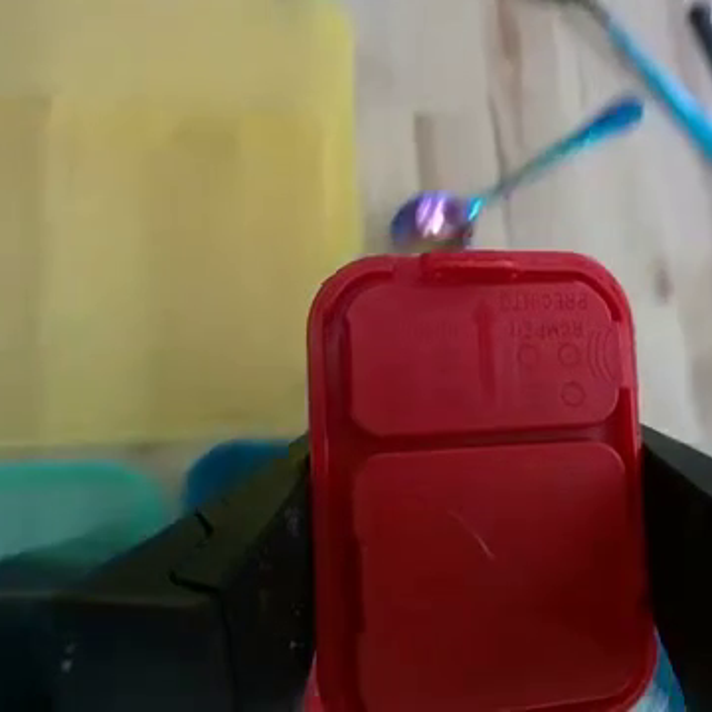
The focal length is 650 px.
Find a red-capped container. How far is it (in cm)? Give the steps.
Position in the image: (473, 465)
Opposite edges: (312, 482), (640, 481)
Span in pixels = sqrt((640 - 312)^2 + (482 - 481)^2) = 328 px
Physical span ≈ 4.6 cm
Distance = focal length * physical span / span in pixels = 650 * 4.6 / 328 = 9.1 cm
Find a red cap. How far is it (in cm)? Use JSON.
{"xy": [473, 592], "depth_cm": 8.5}
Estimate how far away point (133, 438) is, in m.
0.286
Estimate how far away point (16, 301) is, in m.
0.291
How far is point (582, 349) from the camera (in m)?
0.091
